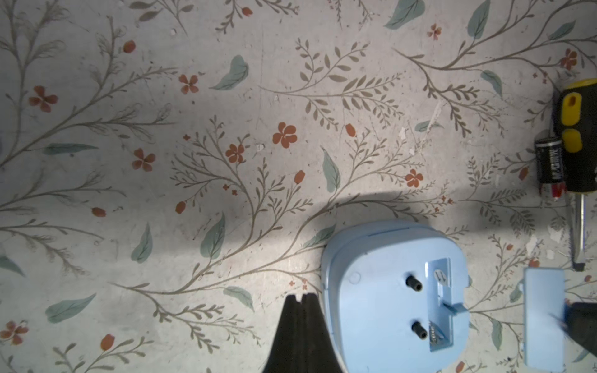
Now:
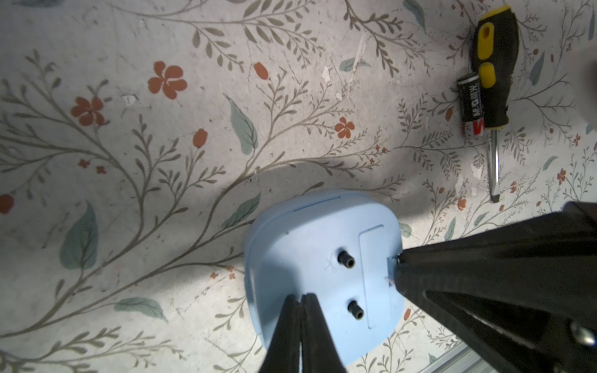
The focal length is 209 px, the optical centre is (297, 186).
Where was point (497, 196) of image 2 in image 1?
[582, 264]
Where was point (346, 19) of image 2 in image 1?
[425, 90]
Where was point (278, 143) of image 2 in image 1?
[356, 186]
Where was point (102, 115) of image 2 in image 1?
[242, 156]
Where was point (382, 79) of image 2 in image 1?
[453, 139]
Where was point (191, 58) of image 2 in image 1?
[302, 120]
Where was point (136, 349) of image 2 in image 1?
[230, 326]
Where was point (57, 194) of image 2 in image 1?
[207, 205]
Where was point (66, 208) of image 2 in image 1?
[210, 215]
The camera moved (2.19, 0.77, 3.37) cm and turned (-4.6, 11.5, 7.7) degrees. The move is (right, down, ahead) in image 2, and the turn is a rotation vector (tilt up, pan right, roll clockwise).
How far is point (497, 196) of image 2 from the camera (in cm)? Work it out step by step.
Same point in image 1: (582, 264)
Lens distortion: small
Without the rotation = (582, 264) rotated by (4.6, -11.5, -7.7) degrees = (488, 204)
Parallax in x = 488 - 497 = -9 px, too small to triangulate
Depth ~ 20.4 cm
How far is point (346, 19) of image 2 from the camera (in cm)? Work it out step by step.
Same point in image 1: (425, 90)
Lens distortion: small, but non-square pixels can throw off triangulation
Depth ~ 13.0 cm
